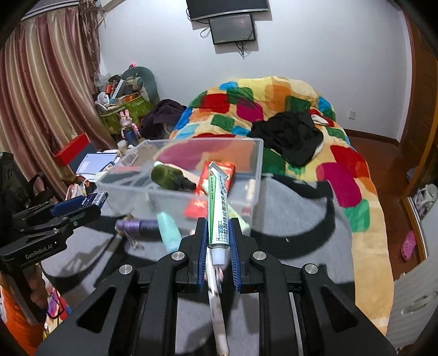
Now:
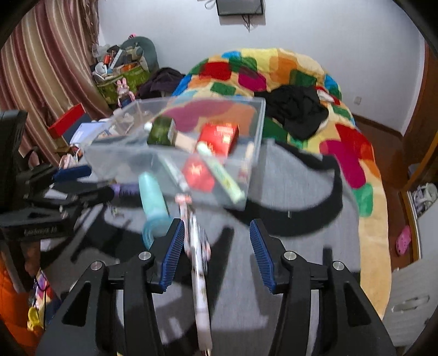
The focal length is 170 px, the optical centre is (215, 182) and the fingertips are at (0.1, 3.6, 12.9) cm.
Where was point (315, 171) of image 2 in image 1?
[309, 200]
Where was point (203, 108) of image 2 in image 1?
[205, 145]
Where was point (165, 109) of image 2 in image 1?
[169, 145]
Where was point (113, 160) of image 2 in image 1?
[127, 197]
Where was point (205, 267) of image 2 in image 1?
[219, 287]
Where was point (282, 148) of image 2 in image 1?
[279, 181]
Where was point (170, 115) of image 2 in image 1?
[174, 153]
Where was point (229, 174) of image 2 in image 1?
[233, 208]
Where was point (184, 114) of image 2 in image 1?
[187, 151]
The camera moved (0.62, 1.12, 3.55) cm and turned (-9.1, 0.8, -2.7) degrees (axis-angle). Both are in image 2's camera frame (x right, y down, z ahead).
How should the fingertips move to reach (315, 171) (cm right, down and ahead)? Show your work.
In image 1: (309, 200)
Lens distortion: noticeable, but triangulation still works here
Without the rotation = (309, 200) rotated by (9.1, -0.8, 2.7) degrees = (305, 177)
Disparity in x = 305 − 315 = -10 px
Pixels from centre = 305 − 215 = 90 px
Depth = (focal length × move right − pixels from centre × move ahead) / disparity = (170 × 0.62 − 90 × 3.55) / (-10) = (105.4 − 319.5) / (-10) = -214.1 / (-10) = 21.4 cm
Right of the camera ≈ 14.4 cm
Down from the camera ≈ -1.5 cm
Offset = (right, down, depth) − fingertips = (14.4, -1.5, 21.4) − (0.1, 3.6, 12.9) = (14.3, -5.1, 8.5) cm
Would closing now pinch that exact spot? no
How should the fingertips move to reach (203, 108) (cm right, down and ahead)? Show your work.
In image 1: (205, 145)
Lens distortion: too large to triangulate
Depth by eye ≈ 27.1 cm
Right of the camera ≈ -1.9 cm
Down from the camera ≈ -12.6 cm
Offset = (right, down, depth) − fingertips = (-1.9, -12.6, 27.1) − (0.1, 3.6, 12.9) = (-2.0, -16.2, 14.2) cm
Would closing now pinch that exact spot? no
